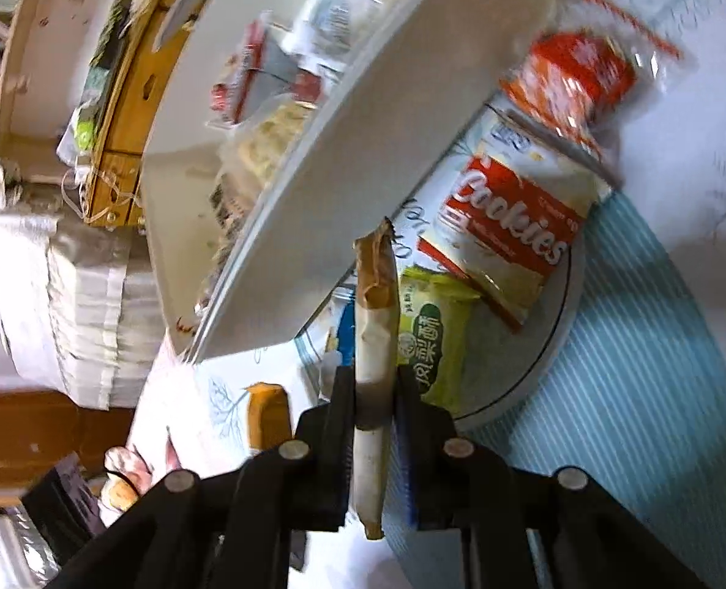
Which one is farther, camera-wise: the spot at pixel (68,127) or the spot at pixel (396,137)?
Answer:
spot at pixel (68,127)
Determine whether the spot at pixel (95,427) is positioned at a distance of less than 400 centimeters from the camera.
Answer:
Yes.
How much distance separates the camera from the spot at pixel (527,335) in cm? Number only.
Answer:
16.3
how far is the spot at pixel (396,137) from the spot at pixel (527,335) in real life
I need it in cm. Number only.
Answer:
10.9
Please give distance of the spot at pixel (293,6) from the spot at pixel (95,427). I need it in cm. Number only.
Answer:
346.7
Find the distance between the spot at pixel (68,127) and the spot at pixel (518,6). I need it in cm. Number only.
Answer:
162.0
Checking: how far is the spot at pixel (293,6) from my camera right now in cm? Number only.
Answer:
26.8
